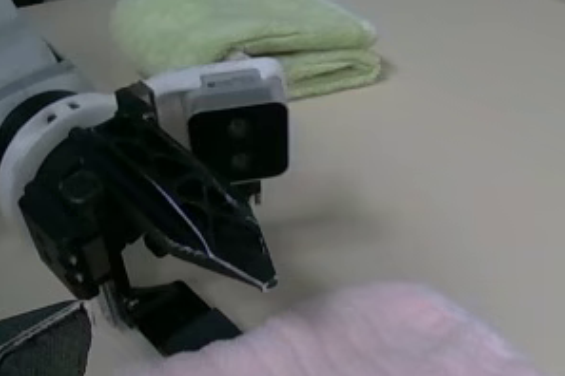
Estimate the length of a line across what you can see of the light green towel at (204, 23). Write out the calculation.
True size ≈ 17.5 cm
Edges: (114, 9), (370, 49)
Size in the image = sqrt((370 - 114)^2 + (49 - 9)^2) = 259 px
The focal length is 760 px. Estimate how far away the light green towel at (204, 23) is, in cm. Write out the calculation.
Depth = focal length * true size / size in the image = 760 * 17.5 / 259 = 51.4 cm
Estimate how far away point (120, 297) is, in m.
0.291
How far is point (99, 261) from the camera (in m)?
0.258
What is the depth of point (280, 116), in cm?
27.5
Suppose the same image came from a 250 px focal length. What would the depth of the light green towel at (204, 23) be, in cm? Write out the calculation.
Depth = focal length * true size / size in the image = 250 * 17.5 / 259 = 16.9 cm
